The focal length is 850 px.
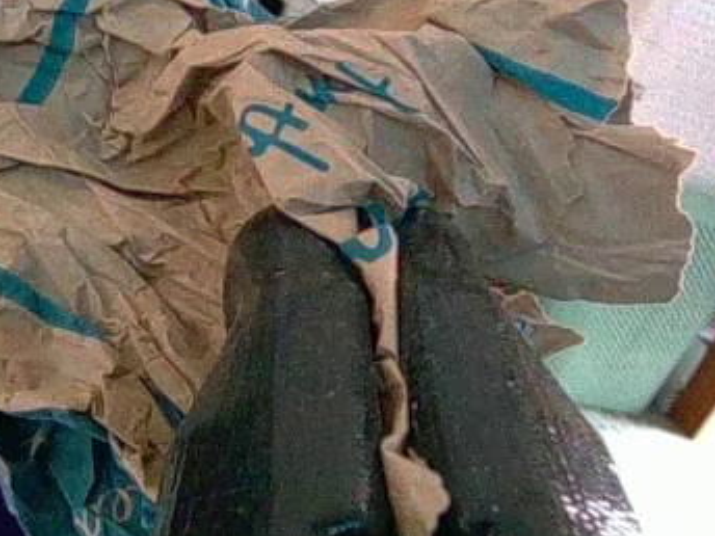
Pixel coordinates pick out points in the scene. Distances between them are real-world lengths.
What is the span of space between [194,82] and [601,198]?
0.058m

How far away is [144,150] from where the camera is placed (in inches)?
4.59

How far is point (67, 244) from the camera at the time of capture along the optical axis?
0.109m

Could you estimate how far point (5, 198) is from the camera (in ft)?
0.366

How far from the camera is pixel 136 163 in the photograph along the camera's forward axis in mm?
116

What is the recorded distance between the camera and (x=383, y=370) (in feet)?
0.231

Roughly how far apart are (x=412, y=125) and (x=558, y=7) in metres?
0.028

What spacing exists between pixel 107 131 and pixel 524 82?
0.059m

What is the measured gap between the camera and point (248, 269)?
85 millimetres

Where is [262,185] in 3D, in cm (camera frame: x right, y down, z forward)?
(-1.1, -1.0, 9.8)

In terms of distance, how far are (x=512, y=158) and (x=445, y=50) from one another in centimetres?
1.7

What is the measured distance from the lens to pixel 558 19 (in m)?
0.113

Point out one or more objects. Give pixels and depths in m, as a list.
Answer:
- crumpled brown paper bag (159, 158): 0.117 m

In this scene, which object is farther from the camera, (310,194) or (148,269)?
(148,269)

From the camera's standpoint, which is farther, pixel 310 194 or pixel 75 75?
pixel 75 75

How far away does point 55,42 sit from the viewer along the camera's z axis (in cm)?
12.2

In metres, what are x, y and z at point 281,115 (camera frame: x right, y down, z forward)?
(-0.009, -0.018, 0.097)
